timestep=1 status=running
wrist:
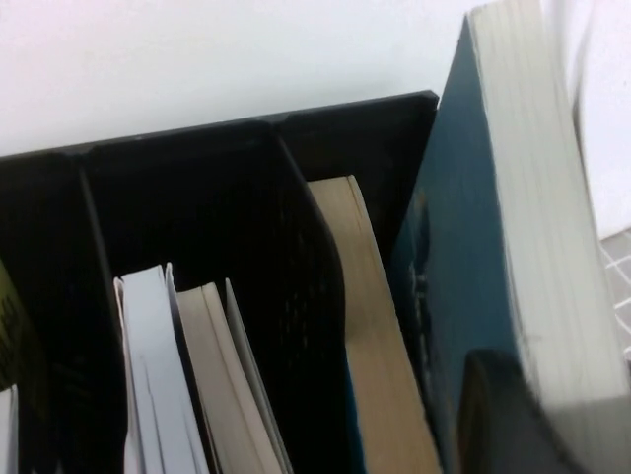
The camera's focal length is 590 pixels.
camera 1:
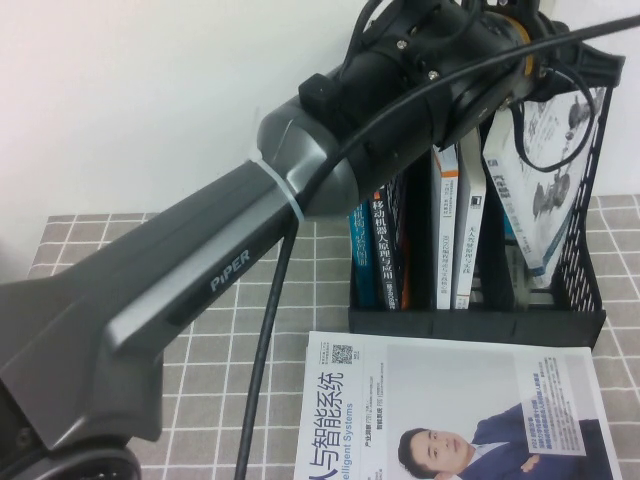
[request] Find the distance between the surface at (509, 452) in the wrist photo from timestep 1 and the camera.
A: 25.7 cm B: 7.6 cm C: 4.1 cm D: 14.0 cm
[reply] B
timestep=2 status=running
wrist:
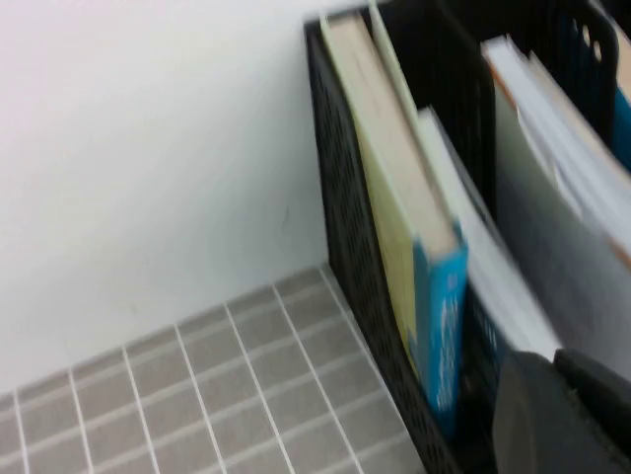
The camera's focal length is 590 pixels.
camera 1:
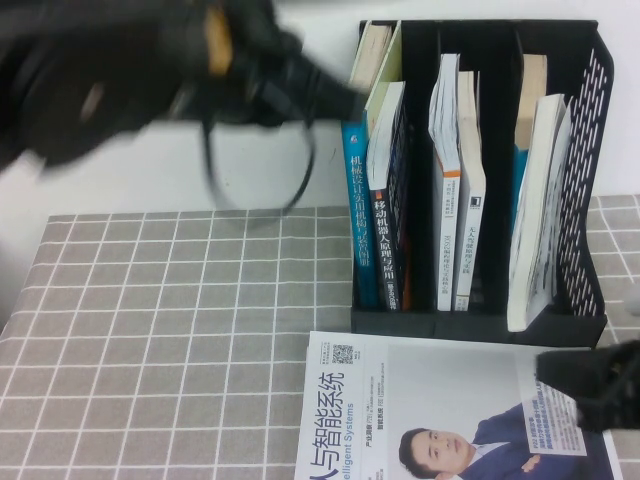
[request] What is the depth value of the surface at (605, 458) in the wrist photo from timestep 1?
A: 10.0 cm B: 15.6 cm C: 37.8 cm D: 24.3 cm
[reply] A
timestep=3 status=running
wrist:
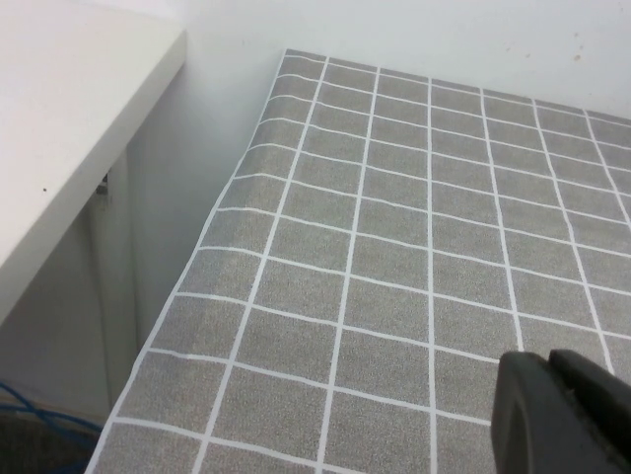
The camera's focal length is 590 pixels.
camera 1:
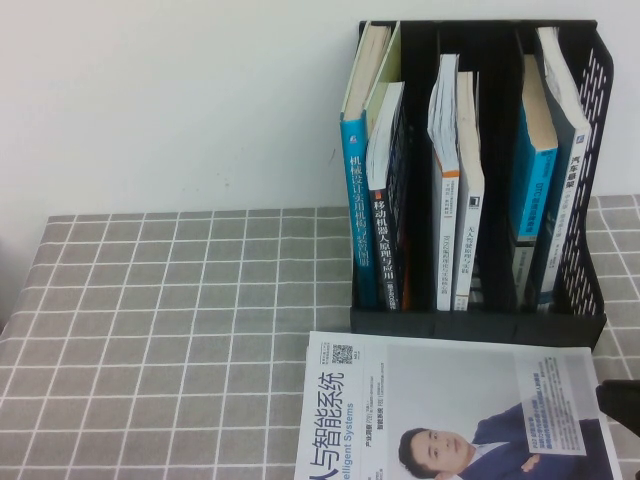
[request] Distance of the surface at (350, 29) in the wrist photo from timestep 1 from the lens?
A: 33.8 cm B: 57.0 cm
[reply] A
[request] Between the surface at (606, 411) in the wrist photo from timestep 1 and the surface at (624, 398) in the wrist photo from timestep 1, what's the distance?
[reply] 0.4 cm
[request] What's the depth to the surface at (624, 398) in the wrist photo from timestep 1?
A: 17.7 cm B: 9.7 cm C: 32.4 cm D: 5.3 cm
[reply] B
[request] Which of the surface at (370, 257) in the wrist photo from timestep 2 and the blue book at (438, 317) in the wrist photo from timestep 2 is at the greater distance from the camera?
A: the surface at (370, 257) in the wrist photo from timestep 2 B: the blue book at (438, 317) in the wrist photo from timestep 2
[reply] A
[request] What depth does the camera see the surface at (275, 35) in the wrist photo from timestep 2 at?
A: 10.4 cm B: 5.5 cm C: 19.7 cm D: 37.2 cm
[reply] D
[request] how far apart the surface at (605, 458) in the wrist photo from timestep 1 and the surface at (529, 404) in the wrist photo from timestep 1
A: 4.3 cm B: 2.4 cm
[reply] B
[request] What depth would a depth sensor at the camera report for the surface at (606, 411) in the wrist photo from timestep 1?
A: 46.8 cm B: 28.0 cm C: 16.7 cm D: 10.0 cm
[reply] D
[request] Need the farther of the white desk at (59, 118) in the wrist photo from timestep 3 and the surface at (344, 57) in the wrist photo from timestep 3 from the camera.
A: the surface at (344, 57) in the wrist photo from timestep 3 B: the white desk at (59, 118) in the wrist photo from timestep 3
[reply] A
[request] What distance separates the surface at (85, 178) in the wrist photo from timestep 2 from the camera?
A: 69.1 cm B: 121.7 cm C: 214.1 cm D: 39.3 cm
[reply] D
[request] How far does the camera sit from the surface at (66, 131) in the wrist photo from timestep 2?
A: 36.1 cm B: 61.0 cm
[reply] A
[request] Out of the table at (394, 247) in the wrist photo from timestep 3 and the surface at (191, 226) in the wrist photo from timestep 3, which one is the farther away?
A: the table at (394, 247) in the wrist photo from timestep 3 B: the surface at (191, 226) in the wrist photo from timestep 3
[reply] B
